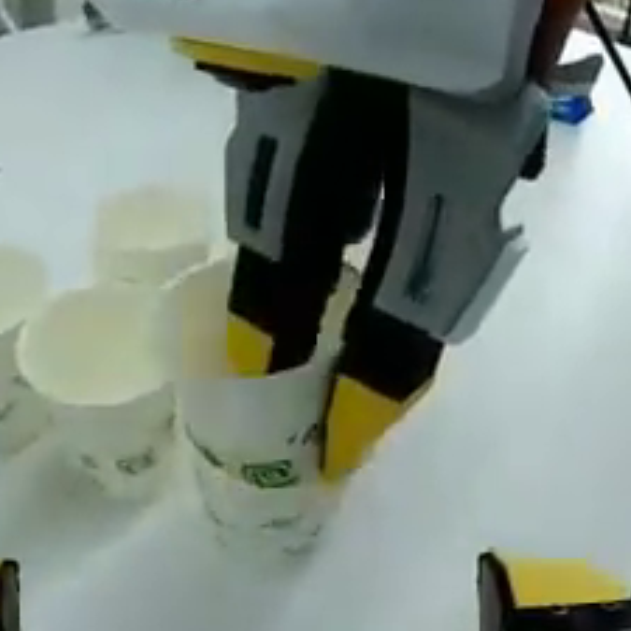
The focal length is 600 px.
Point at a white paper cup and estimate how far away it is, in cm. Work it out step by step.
Location: (88, 357)
Endpoints: (81, 292), (113, 494)
Size in pixels = sqrt((113 - 81)**2 + (494 - 292)**2) = 205 px
Physical size ~ 9.1 cm
Depth = focal length * physical size / size in pixels = 600 * 9.1 / 205 = 26.6 cm
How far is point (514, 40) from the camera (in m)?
0.097
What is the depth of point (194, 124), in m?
0.649
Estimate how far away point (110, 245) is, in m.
0.303
